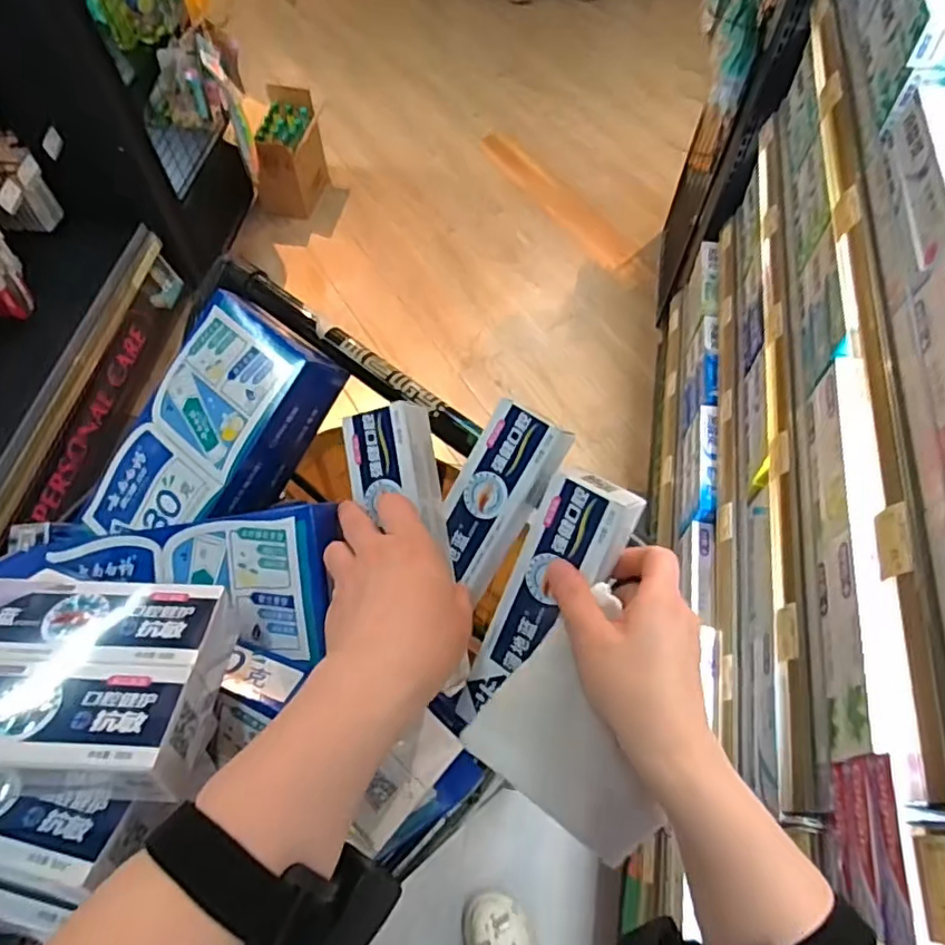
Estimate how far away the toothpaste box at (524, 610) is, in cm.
42.0
